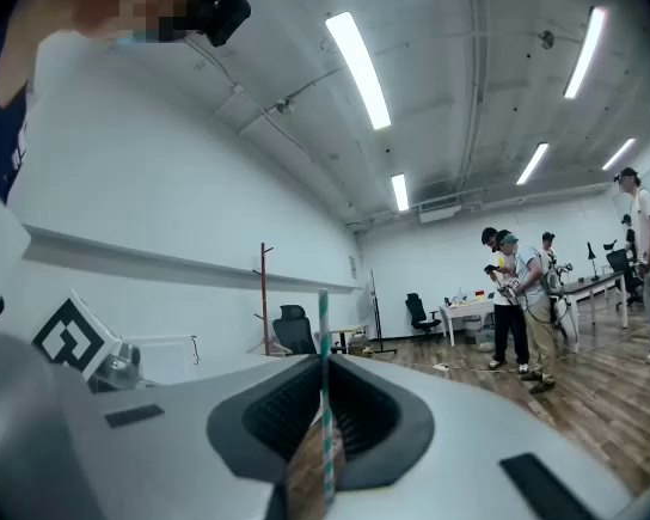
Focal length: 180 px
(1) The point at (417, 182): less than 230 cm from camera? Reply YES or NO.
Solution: NO
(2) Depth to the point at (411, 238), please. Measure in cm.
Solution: The depth is 442.5 cm.
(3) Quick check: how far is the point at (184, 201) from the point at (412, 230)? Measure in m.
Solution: Best guess: 4.736 m.
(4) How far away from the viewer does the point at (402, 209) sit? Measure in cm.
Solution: I'd say 346.6 cm.
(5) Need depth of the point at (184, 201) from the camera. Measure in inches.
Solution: Its depth is about 44.3 in.
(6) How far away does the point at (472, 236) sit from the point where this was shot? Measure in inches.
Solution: I'd say 143.1 in.
